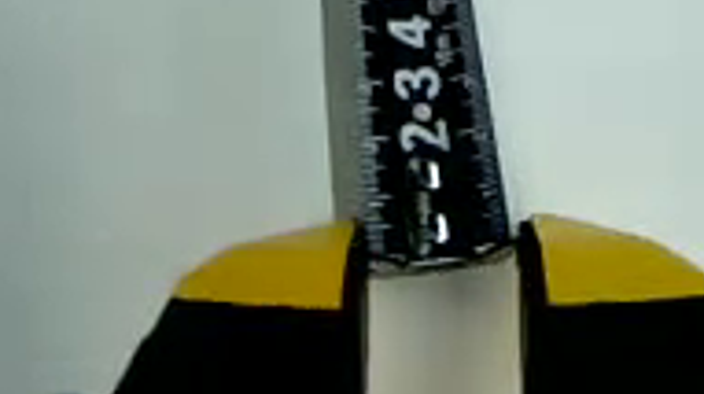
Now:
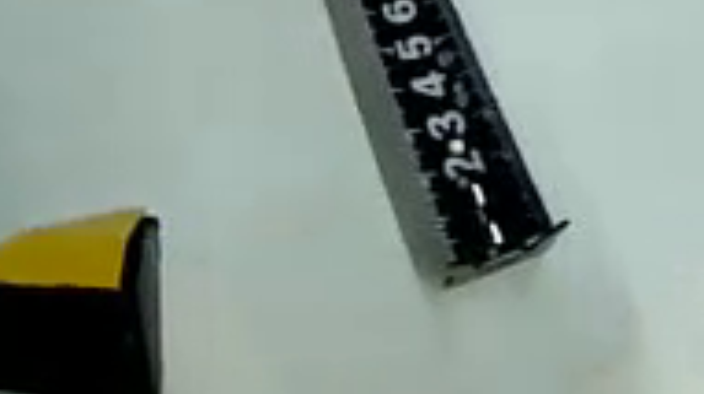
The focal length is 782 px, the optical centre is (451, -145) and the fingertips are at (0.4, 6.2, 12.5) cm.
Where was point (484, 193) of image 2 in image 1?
[440, 176]
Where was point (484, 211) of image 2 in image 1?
[433, 198]
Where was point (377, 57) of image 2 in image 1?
out of view
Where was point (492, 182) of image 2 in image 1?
[452, 164]
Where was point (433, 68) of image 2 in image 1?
[419, 12]
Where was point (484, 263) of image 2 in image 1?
[414, 261]
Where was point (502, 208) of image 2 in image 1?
[456, 198]
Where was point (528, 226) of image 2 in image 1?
[482, 228]
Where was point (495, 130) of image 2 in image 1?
[472, 102]
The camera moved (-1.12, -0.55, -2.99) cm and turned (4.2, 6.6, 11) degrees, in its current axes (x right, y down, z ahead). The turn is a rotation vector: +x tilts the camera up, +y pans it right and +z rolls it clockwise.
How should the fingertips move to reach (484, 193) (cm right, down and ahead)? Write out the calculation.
In image 1: (440, 176)
Lens distortion: large, but it has little effect on this depth
Corrected for the turn = (440, 176) rotated by (-4.2, -6.6, -11) degrees = (418, 251)
Disparity in x = 418 - 484 = -66 px
Pixels from centre = 418 - 451 = -33 px
Depth = (focal length · move right - pixels from centre · move ahead) / disparity = (782 · (-1.12) - (-33) · (-2.99)) / (-66) = (-875.84 - 98.67) / (-66) = -974.51 / (-66) = 14.8 cm
Right of the camera ≈ 0.7 cm
Down from the camera ≈ 6.9 cm
From the fingertips = (right, down, depth) - fingertips = (0.7, 6.9, 14.8) - (0.4, 6.2, 12.5) = (0.3, 0.7, 2.3) cm
Is that point where the fingertips would close? no
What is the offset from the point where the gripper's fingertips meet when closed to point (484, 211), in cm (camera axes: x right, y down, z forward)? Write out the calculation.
In image 1: (433, 198)
Lens distortion: large, but it has little effect on this depth
Corrected for the turn = (433, 198) rotated by (-4.2, -6.6, -11) degrees = (415, 276)
Disparity in x = 415 - 484 = -69 px
Pixels from centre = 415 - 451 = -36 px
Depth = (focal length · move right - pixels from centre · move ahead) / disparity = (782 · (-1.12) - (-36) · (-2.99)) / (-69) = (-875.84 - 107.64) / (-69) = -983.48 / (-69) = 14.3 cm
Right of the camera ≈ 0.7 cm
Down from the camera ≈ 7.0 cm
From the fingertips = (right, down, depth) - fingertips = (0.7, 7.0, 14.3) - (0.4, 6.2, 12.5) = (0.3, 0.8, 1.8) cm
Is that point where the fingertips would close? no
